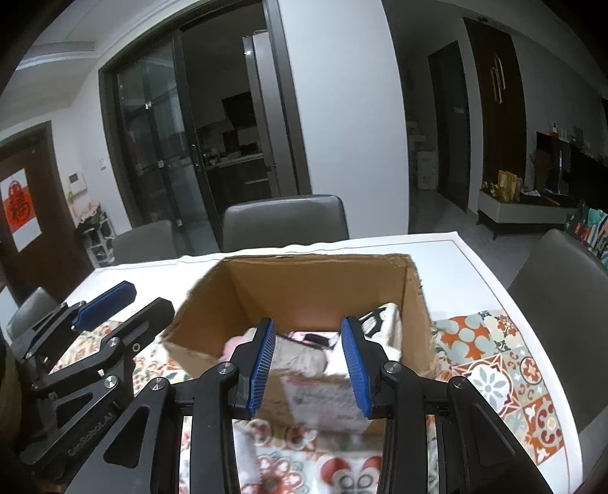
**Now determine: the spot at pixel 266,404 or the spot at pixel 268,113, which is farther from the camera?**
The spot at pixel 268,113.

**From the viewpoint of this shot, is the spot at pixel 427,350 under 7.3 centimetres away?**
No.

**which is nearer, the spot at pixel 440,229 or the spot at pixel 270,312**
The spot at pixel 270,312.

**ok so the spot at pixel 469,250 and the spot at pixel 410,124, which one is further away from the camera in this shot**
The spot at pixel 410,124.

